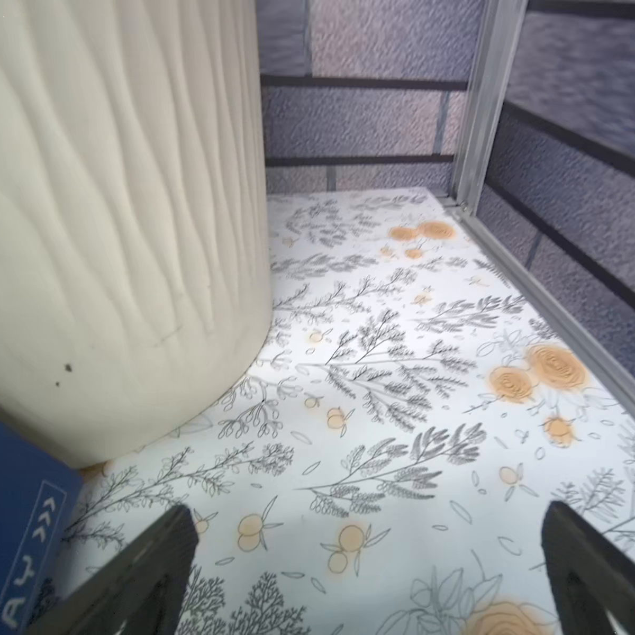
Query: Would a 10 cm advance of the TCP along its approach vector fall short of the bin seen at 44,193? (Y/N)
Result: N.
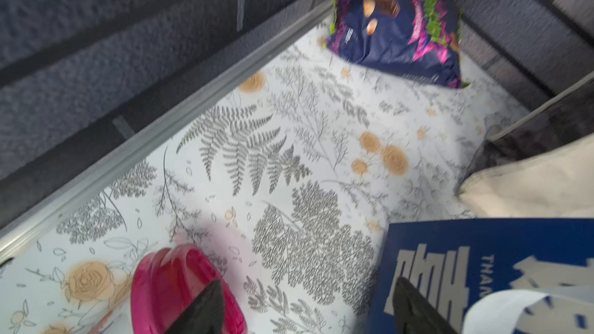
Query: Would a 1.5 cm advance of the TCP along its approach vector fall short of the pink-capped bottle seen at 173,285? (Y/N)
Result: Y.
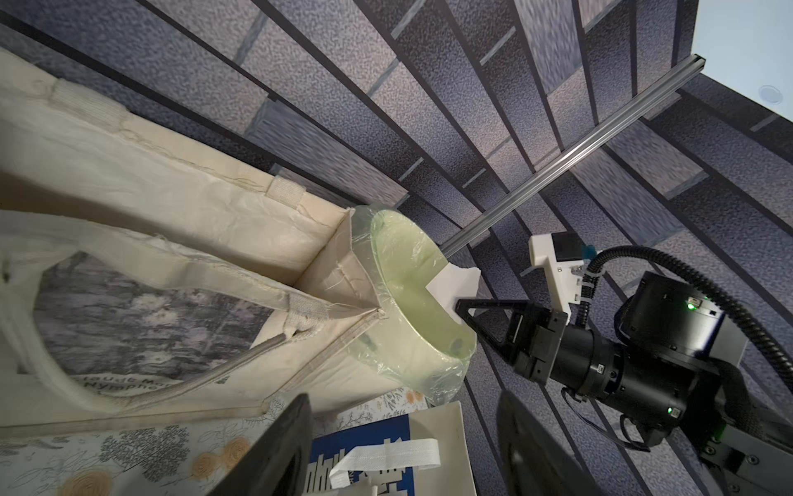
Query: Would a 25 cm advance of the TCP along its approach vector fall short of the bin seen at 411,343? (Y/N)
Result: N.
